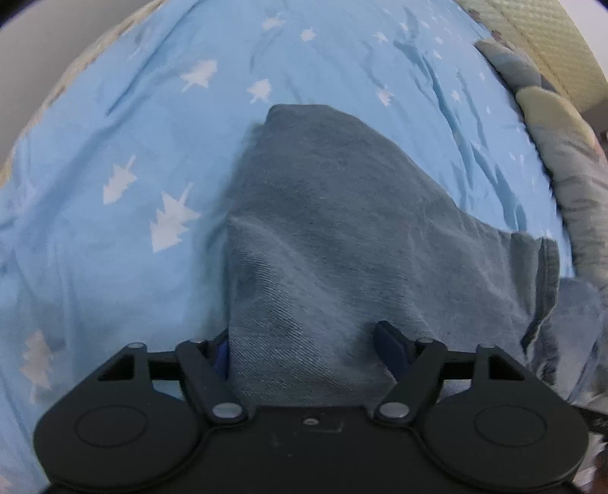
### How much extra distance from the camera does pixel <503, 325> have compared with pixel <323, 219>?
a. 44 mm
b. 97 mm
a. 44 mm

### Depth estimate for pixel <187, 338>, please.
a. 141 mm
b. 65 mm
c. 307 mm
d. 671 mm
a. 141 mm

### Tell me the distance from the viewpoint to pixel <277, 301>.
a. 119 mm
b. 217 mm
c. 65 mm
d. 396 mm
a. 119 mm

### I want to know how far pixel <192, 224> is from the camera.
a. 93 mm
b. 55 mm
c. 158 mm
c. 158 mm

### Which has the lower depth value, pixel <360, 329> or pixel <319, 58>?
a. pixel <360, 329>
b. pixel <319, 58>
a. pixel <360, 329>

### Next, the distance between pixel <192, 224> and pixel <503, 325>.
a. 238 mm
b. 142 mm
a. 238 mm

